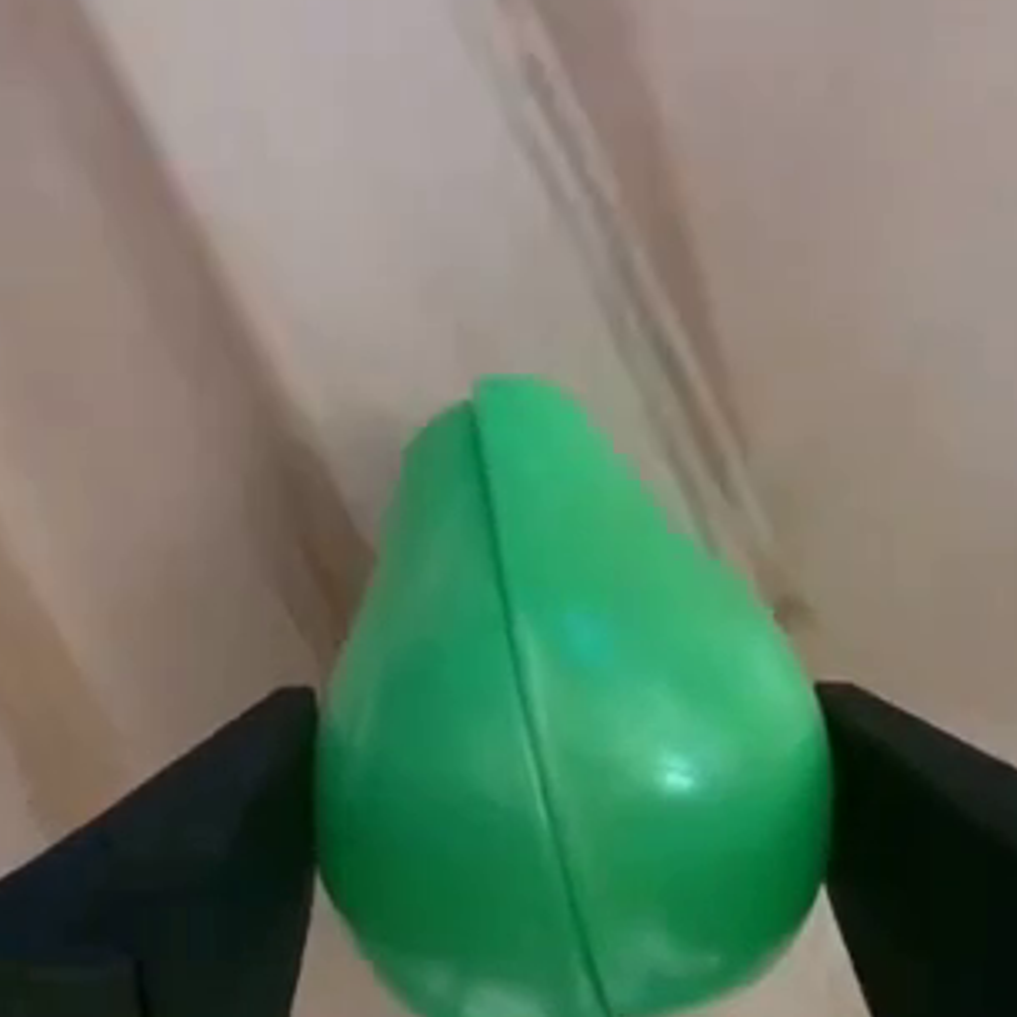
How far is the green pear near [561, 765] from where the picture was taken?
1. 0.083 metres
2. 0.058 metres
1
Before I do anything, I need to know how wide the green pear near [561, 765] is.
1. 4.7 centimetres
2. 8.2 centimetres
1
